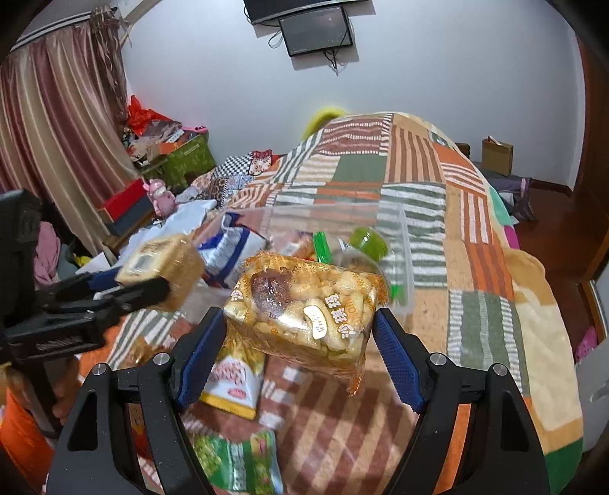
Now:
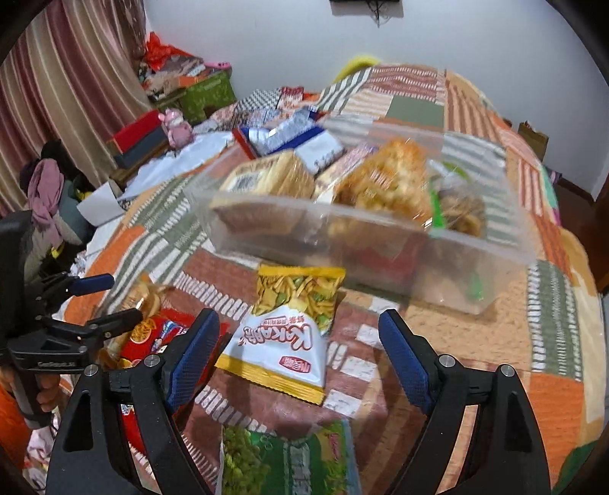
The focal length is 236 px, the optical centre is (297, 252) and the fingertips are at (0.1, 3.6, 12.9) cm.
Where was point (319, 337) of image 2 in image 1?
[252, 376]
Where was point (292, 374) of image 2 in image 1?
[235, 400]
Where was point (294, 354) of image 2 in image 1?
[236, 387]
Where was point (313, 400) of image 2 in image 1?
[248, 417]
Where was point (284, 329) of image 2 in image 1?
[229, 371]
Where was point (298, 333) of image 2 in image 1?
[238, 373]
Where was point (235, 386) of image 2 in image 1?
[203, 410]
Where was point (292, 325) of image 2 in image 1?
[233, 368]
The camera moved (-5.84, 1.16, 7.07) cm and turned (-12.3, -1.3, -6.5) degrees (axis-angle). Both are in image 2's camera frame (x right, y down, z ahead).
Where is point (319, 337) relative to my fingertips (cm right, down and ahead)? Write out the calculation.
Same point in image 1: (252, 376)
Lens distortion: too large to triangulate
Depth by eye ~ 13.5 cm
Right of the camera ~ 1.3 cm
Down from the camera ~ 5.1 cm
From the fingertips = (right, down, depth) - fingertips = (1.3, 5.1, 13.5) - (0.1, 3.6, 12.9) = (1.2, 1.5, 0.6) cm
If I closed now, would that point be between the fingertips? maybe
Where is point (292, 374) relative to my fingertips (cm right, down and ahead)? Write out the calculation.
Same point in image 1: (235, 400)
Lens distortion: too large to triangulate
Depth by eye ~ 12.2 cm
Right of the camera ~ -0.3 cm
Down from the camera ~ 6.9 cm
From the fingertips = (right, down, depth) - fingertips = (-0.3, 6.9, 12.2) - (0.1, 3.6, 12.9) = (-0.4, 3.3, -0.7) cm
If I closed now, would that point be between the fingertips? no
